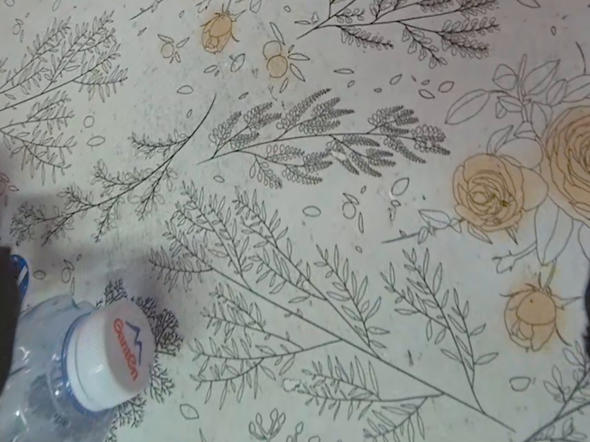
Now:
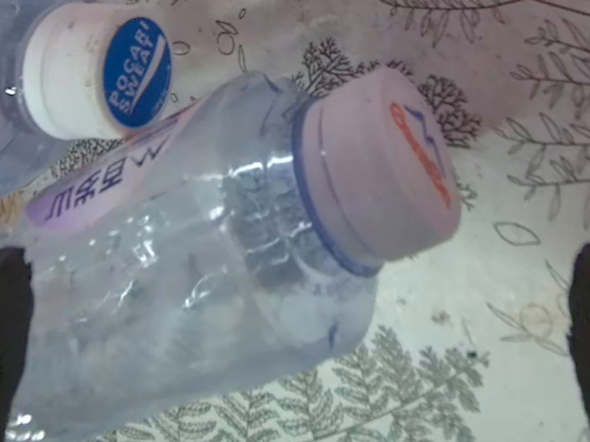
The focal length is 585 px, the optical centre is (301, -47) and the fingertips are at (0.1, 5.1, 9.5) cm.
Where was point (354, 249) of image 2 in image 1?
[83, 400]
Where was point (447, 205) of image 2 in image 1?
[135, 379]
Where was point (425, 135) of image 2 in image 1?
[135, 339]
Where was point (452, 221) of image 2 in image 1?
[136, 389]
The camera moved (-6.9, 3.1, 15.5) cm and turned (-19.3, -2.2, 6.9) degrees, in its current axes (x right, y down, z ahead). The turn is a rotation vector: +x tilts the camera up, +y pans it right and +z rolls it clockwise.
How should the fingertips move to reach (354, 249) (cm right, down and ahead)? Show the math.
Match in image 1: (83, 400)
Lens distortion: small, but non-square pixels can throw off triangulation
Depth by eye ≈ 10.6 cm
Right of the camera ≈ 1.0 cm
Down from the camera ≈ 5.0 cm
Offset = (right, down, depth) - fingertips = (1.0, 5.0, 10.6) - (0.1, 5.1, 9.5) = (0.9, -0.1, 1.1) cm
Between the fingers? maybe
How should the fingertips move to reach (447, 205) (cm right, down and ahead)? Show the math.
Match in image 1: (135, 379)
Lens distortion: small
With the camera's turn undone = (135, 379) rotated by (19.3, 2.2, -6.9) degrees = (216, 139)
Shift in x = 216 - 447 = -231 px
Pixels from centre = 216 - 301 = -85 px
Depth = (focal length * move right - pixels from centre * move ahead) / shift = (585 * (-6.9) - (-85) * 15.5) / (-231) = (-4036.5 - (-1317.5)) / (-231) = -2719 / (-231) = 11.8 cm
Right of the camera ≈ 3.0 cm
Down from the camera ≈ 4.7 cm
Offset = (right, down, depth) - fingertips = (3.0, 4.7, 11.8) - (0.1, 5.1, 9.5) = (2.9, -0.4, 2.3) cm
Between the fingers? no
